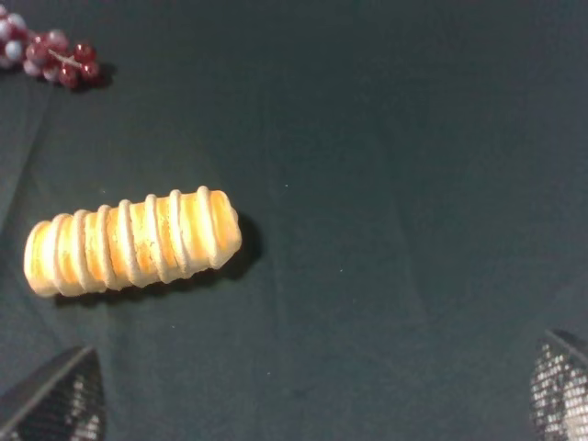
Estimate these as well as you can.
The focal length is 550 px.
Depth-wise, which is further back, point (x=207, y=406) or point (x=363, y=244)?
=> point (x=363, y=244)
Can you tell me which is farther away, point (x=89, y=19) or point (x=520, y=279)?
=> point (x=89, y=19)
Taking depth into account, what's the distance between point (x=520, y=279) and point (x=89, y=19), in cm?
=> 46.5
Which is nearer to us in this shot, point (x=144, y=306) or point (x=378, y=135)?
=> point (x=144, y=306)
